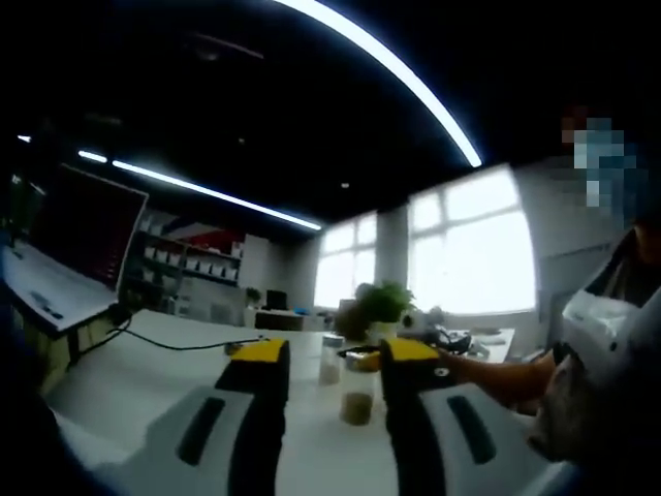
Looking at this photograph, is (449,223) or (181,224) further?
(181,224)

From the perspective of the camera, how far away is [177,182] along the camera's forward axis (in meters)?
2.90

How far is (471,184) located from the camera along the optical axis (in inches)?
94.55

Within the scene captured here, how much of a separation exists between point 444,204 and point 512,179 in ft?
3.54

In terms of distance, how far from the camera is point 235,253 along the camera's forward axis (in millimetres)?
5017

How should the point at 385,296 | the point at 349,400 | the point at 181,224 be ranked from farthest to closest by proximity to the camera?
the point at 181,224 → the point at 385,296 → the point at 349,400

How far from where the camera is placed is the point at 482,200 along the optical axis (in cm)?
223.4

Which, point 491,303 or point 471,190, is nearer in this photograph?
point 491,303

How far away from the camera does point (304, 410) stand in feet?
0.96

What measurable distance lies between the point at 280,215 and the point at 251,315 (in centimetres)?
208.1

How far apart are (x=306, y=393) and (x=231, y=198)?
12.698 ft

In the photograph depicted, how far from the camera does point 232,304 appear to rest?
1.45 m

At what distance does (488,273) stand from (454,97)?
201.4 cm

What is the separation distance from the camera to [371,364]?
0.909 feet

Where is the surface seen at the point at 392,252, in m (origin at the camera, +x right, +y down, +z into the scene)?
(0.900, 0.116, 3.315)

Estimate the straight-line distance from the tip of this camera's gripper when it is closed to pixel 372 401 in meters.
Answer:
0.26

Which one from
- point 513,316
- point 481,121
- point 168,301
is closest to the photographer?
point 513,316

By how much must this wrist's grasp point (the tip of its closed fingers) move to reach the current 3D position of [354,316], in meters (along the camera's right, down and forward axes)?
(0.117, 0.380, 1.125)

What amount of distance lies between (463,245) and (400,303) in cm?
179.9

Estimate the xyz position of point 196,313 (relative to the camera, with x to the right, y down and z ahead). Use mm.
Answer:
(-976, 480, 1231)

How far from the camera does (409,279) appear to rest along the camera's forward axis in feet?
9.64

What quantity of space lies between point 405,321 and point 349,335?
0.96m

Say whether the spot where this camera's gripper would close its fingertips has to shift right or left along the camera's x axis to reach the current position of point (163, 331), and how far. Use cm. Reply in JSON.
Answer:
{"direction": "left", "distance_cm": 61.4}

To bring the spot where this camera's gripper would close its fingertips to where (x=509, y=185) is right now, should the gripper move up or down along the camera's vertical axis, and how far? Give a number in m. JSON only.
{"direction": "up", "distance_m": 0.782}

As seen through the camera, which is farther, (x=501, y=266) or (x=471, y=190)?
(x=471, y=190)

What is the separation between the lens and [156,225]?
12.856 ft

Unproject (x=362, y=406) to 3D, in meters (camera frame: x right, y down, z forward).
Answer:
(0.041, 0.255, 0.269)
